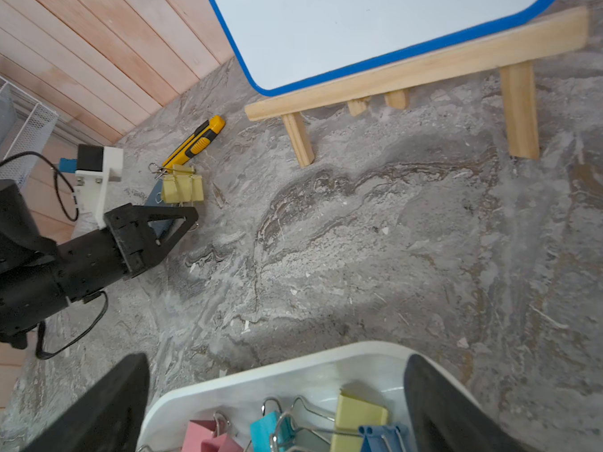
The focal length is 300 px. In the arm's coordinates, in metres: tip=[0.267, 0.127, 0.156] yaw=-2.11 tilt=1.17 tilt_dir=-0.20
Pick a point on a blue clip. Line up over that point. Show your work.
Blue clip: at (383, 440)
Going straight down, the gripper lands at: (419, 392)
Gap right in the image ≈ -0.013 m
Gap up in the image ≈ -0.022 m
Image right, in the arm's axes = (cos(yaw), sin(yaw)) = (cos(-2.11), sin(-2.11)) = (-0.513, -0.858)
Image up, in the arm's axes = (-sin(yaw), cos(yaw)) = (0.858, -0.513)
Move = gap right × image right + gap up × image up = -0.013 × (-0.513, -0.858) + (-0.022) × (0.858, -0.513) = (-0.012, 0.022) m
Goal = tip + move = (0.267, 0.127) + (-0.012, 0.022) = (0.255, 0.149) m
Distance to move = √((-0.012)² + 0.022²) = 0.025 m
Lined up before the move (within 0.02 m)? 0.025 ≥ 0.02, so no
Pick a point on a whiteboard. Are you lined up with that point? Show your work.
Whiteboard: at (326, 6)
Going straight down, the gripper lands at: (419, 392)
Gap right in the image ≈ 0.028 m, ignoring height (the point only appears left of the landing spot because of the viewpoint)
Gap up in the image ≈ 0.204 m
Image right, in the arm's axes = (cos(yaw), sin(yaw)) = (cos(-2.11), sin(-2.11)) = (-0.513, -0.858)
Image up, in the arm's axes = (-sin(yaw), cos(yaw)) = (0.858, -0.513)
Move = gap right × image right + gap up × image up = 0.028 × (-0.513, -0.858) + 0.204 × (0.858, -0.513) = (0.161, -0.129) m
Goal = tip + move = (0.267, 0.127) + (0.161, -0.129) = (0.428, -0.002) m
Distance to move = √(0.161² + (-0.129)²) = 0.206 m
Lined up (within 0.02 m)? 0.206 ≥ 0.02, so no
